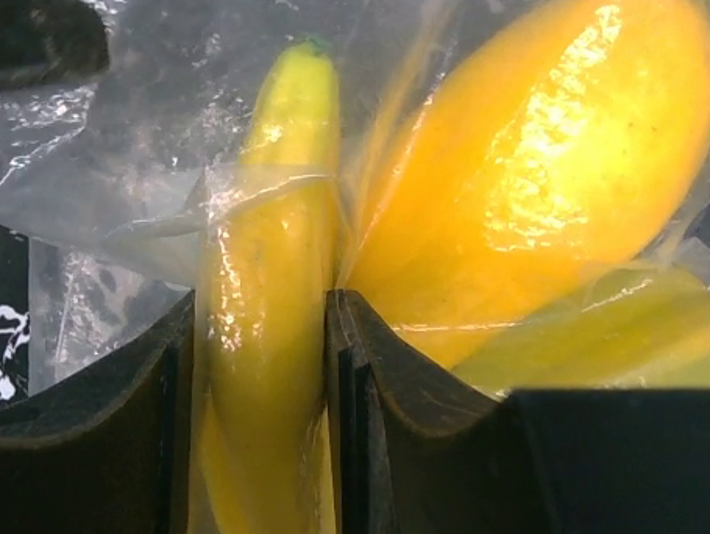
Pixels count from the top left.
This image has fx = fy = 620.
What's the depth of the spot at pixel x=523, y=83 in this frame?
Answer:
About 6.6 inches
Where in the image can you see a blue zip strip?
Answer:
The camera can't see the blue zip strip from here.
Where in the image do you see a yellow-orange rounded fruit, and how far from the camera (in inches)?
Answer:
x=553, y=149, 6.5 inches
